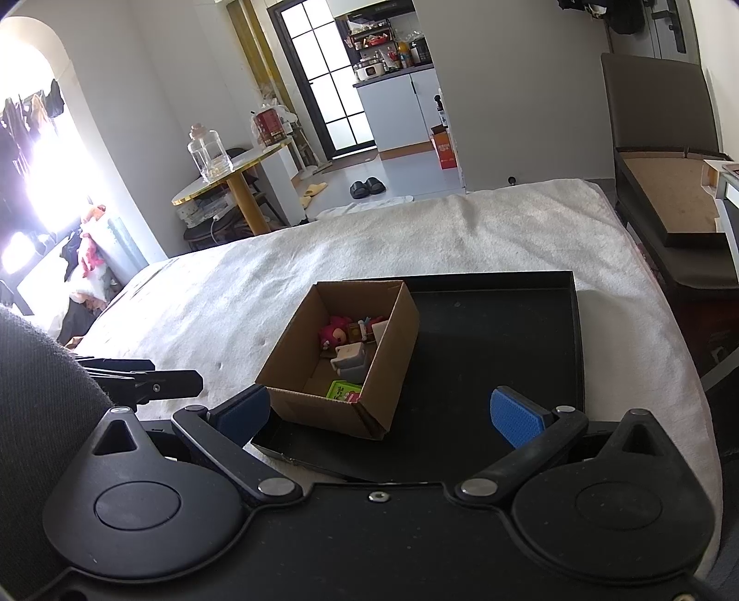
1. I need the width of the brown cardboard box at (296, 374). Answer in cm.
17.7 centimeters
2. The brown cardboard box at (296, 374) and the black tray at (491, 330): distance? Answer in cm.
28.9 centimeters
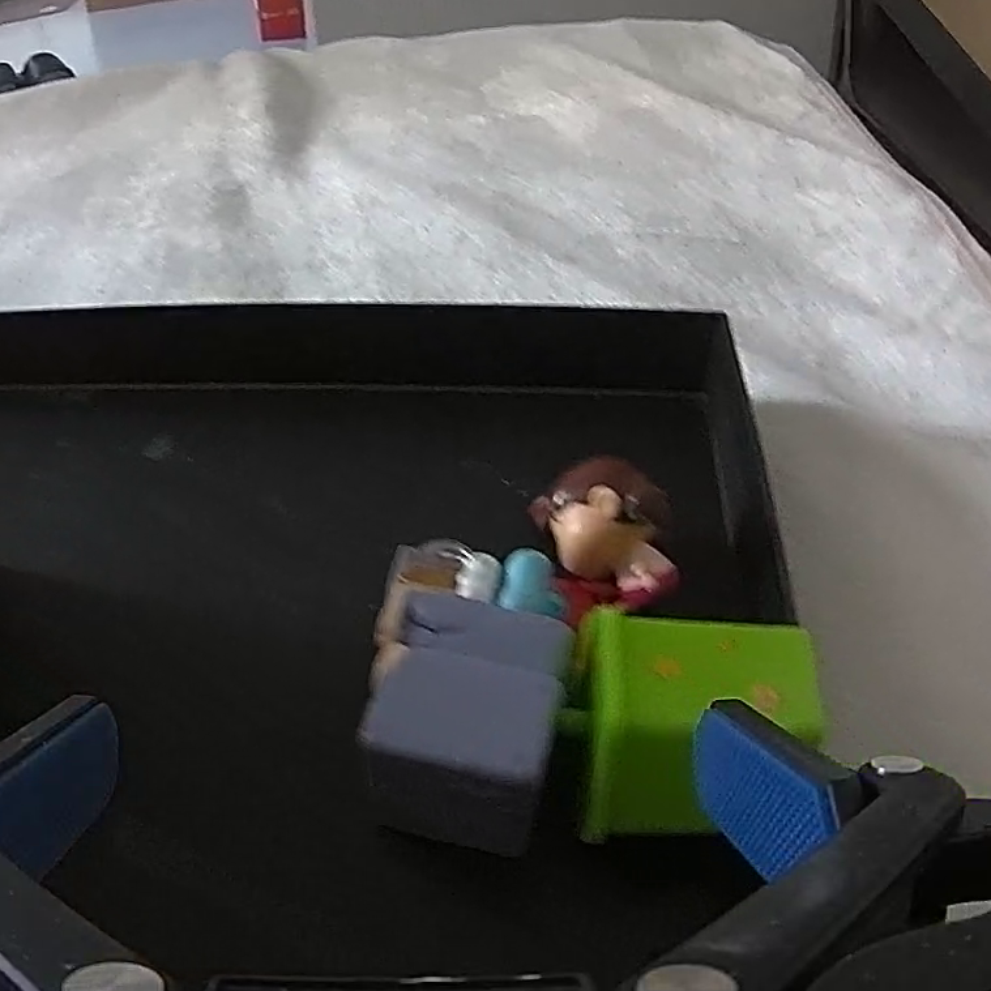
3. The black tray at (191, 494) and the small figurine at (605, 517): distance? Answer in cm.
13.3 centimeters
